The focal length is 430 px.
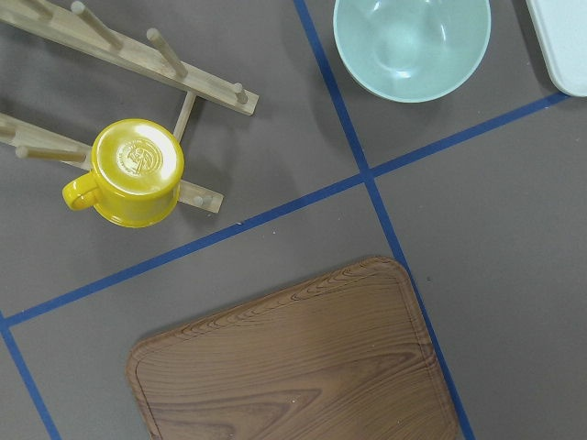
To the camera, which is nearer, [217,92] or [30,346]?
[217,92]

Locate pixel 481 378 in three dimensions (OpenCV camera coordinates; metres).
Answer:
(0.196, 0.164, 0.444)

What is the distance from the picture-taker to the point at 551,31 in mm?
413

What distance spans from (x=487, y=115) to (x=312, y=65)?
0.593 ft

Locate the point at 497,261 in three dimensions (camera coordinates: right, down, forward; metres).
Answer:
(0.208, 0.041, 0.435)

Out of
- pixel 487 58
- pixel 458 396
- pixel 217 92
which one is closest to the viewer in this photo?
pixel 217 92

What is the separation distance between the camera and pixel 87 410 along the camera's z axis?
441 millimetres

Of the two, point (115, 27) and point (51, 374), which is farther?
point (51, 374)

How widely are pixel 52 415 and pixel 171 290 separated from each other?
0.604ft

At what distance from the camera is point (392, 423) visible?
1.418ft

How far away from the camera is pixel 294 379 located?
42.8 centimetres

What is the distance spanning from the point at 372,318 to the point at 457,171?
17.0 centimetres

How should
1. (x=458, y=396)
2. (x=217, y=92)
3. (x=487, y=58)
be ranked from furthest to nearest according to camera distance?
1. (x=458, y=396)
2. (x=487, y=58)
3. (x=217, y=92)

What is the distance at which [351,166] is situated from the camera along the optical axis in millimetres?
426

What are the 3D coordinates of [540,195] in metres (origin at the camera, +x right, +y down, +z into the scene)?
(0.250, -0.026, 0.430)

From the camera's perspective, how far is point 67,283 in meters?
0.432

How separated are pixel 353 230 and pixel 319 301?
7.9cm

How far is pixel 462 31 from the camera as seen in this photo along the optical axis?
1.248ft

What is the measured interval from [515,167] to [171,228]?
1.152 feet

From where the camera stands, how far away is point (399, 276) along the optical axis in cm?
42.5

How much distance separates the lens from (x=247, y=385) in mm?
428

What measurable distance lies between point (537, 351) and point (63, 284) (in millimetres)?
492

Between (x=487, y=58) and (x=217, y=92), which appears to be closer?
(x=217, y=92)
